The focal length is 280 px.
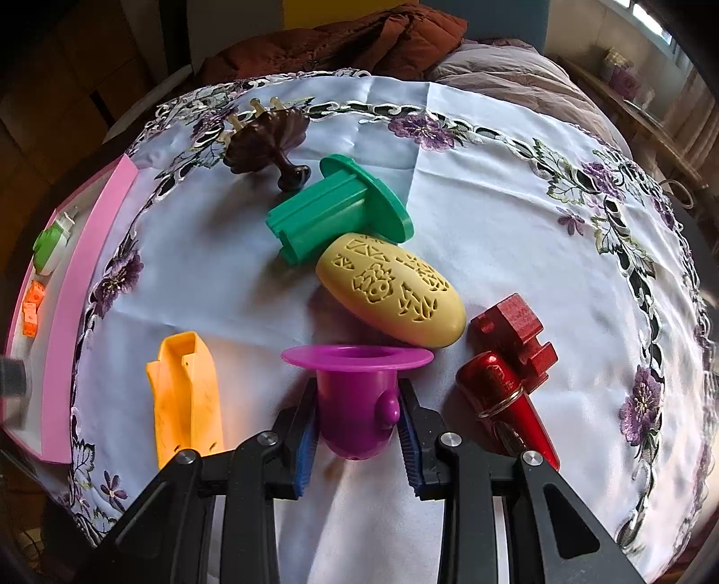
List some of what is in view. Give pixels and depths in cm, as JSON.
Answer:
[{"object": "brown ornament", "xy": [270, 140], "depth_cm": 14.2}, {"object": "red metallic cone", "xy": [503, 395], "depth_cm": 9.9}, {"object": "purple flanged cup", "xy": [357, 395], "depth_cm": 9.2}, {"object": "red wooden block", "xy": [517, 336], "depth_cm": 10.1}]

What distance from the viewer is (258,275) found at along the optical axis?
0.147 meters

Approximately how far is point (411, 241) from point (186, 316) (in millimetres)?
139

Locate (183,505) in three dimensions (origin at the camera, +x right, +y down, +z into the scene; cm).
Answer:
(-4.3, 4.7, 4.6)

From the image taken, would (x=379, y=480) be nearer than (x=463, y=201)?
Yes

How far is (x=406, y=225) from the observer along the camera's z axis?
0.131 m

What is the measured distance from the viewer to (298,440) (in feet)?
0.252

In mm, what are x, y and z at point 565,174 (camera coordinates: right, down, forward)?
(196, -133, 181)

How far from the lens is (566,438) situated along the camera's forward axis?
107mm

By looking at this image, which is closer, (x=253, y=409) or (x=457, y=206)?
(x=253, y=409)

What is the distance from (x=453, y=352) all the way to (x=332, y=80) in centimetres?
33.4

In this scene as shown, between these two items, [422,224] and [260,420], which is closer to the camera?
[260,420]

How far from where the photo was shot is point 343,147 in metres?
0.188

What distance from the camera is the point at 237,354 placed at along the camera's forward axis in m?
0.131

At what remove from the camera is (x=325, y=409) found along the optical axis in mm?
96

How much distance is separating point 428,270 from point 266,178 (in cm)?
13.8

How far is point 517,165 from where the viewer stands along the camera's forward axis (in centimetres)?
18.2

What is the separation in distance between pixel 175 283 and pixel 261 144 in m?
0.103
